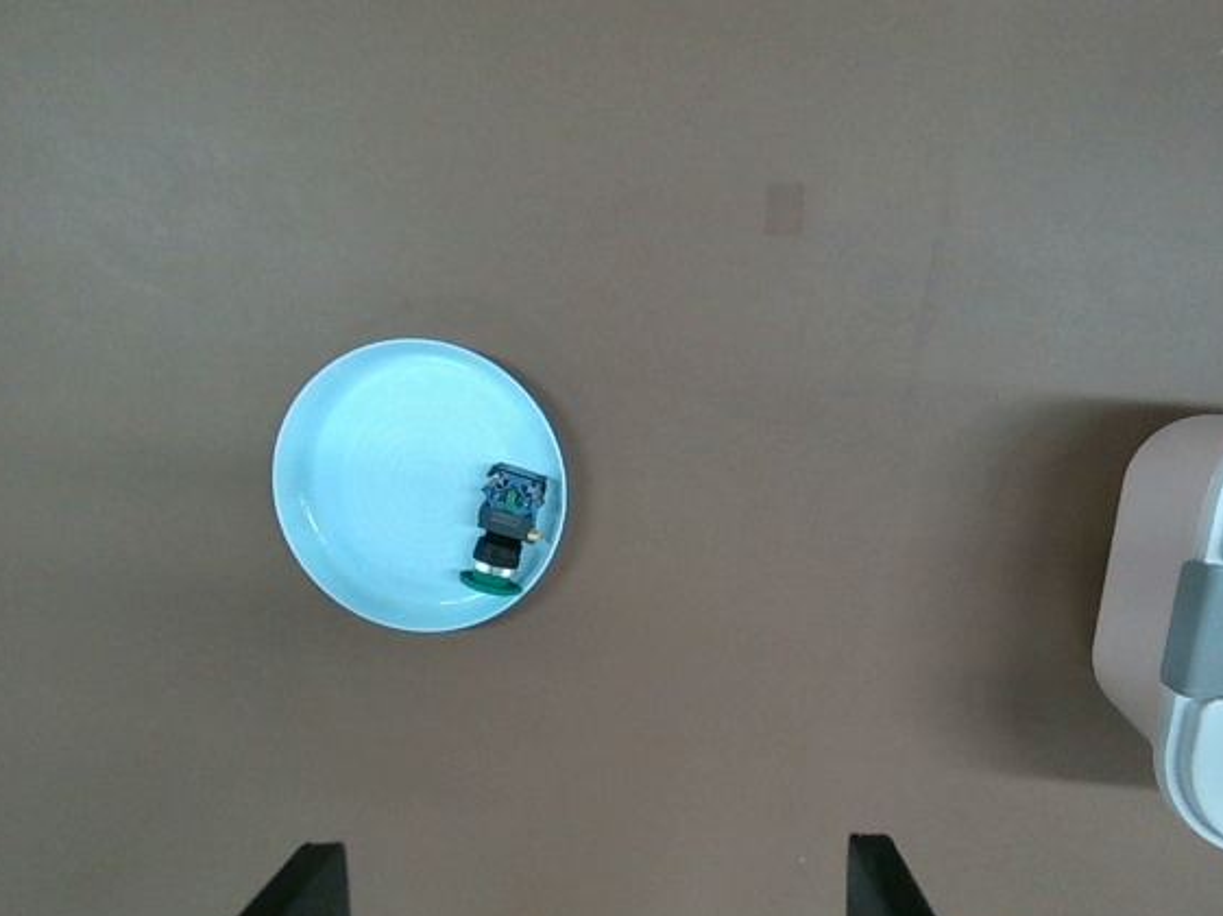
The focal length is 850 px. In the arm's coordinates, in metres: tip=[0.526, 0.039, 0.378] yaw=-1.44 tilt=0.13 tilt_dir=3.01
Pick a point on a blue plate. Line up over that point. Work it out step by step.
Blue plate: at (367, 478)
Where the gripper would land: (660, 499)
Error right in the picture ~ -0.188 m
Error up in the picture ~ 0.018 m
Picture right, in the arm's axes = (cos(yaw), sin(yaw)) = (cos(-1.44), sin(-1.44)) = (0.130, -0.991)
Picture up, in the arm's axes = (-sin(yaw), cos(yaw)) = (0.991, 0.130)
Move = error right * picture right + error up * picture up = -0.188 * (0.130, -0.991) + 0.018 * (0.991, 0.130) = (-0.007, 0.189) m
Goal = tip + move = (0.526, 0.039) + (-0.007, 0.189) = (0.519, 0.228) m
Length of the move = sqrt((-0.007)**2 + 0.189**2) = 0.189 m
Lined up to begin with (within 0.02 m)? 0.189 >= 0.02, so no
